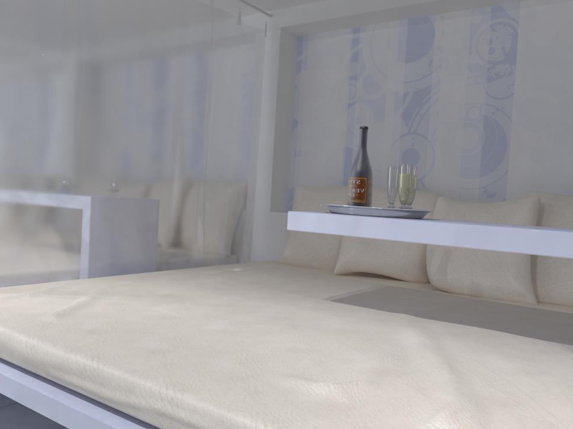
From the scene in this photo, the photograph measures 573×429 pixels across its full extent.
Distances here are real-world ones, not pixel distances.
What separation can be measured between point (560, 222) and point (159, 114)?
6.56 feet

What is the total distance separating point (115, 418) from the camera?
1.13 meters

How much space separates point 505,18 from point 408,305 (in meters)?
1.70

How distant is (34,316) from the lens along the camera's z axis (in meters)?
1.56

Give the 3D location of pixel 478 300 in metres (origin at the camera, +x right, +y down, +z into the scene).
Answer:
(0.83, 0.37, 2.27)

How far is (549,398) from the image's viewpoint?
1.09 metres

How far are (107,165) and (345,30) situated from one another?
1742 millimetres

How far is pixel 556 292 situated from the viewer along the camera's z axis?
228 centimetres

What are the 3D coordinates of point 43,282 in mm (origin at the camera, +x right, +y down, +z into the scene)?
(-1051, 293, 2275)

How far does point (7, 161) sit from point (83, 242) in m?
0.49

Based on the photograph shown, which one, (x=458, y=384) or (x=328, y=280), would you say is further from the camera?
(x=328, y=280)

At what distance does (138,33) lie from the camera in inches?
102

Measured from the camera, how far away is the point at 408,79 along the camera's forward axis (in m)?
3.07

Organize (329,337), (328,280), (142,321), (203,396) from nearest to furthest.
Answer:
1. (203,396)
2. (329,337)
3. (142,321)
4. (328,280)

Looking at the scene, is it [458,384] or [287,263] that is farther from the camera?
[287,263]

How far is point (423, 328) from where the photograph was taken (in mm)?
1633

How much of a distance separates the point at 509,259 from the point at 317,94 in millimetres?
1675

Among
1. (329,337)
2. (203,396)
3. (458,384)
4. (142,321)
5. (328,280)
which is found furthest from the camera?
(328,280)

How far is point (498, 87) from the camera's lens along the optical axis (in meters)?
2.77

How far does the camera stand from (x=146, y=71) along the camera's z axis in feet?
8.62

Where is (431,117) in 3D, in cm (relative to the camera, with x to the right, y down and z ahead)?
(82, -55, 298)

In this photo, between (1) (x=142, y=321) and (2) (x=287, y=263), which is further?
(2) (x=287, y=263)

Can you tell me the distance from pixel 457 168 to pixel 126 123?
176 cm
